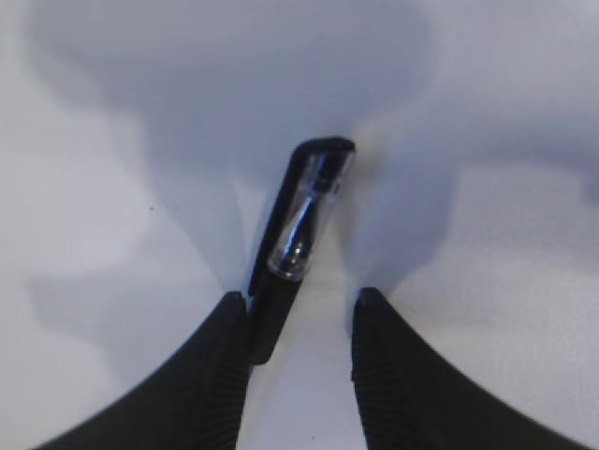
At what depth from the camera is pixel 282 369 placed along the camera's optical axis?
0.138 meters

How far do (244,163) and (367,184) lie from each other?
0.030 metres

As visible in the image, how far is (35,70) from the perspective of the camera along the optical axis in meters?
0.116

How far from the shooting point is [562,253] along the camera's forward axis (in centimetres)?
10.1

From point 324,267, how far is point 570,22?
2.88 inches

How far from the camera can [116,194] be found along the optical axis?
4.95 inches

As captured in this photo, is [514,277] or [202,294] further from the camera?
[202,294]

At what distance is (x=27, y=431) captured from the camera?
0.191 metres

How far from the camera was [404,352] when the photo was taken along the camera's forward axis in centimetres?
8.6

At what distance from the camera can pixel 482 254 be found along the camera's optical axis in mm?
105

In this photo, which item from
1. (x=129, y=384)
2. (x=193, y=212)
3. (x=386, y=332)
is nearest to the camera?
(x=386, y=332)

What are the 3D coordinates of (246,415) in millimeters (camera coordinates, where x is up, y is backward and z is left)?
(-68, -150, 18)

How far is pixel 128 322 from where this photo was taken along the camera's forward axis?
14.7cm

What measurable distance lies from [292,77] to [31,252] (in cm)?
10.3

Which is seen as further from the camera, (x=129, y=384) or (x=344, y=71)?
(x=129, y=384)

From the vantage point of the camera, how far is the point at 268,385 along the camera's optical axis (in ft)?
0.466

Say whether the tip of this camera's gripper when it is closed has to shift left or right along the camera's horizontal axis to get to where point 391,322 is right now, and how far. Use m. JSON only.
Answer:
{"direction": "right", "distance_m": 0.020}

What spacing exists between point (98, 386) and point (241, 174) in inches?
4.15

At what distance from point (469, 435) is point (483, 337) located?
0.059 m

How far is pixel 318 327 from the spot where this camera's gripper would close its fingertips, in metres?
0.012

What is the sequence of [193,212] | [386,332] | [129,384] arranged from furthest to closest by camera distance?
[129,384] → [193,212] → [386,332]

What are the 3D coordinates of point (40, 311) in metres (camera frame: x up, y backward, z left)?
(-0.035, -0.156, 0.087)

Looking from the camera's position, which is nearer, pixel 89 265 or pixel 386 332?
pixel 386 332

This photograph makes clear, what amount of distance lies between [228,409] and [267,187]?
5.0 centimetres

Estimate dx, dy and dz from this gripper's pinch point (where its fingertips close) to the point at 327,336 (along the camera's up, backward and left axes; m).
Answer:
(-0.010, -0.006, -0.008)

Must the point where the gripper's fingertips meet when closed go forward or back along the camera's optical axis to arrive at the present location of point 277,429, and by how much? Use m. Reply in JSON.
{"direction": "forward", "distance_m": 0.029}

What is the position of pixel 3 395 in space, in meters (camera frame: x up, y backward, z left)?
(-0.075, -0.184, 0.119)
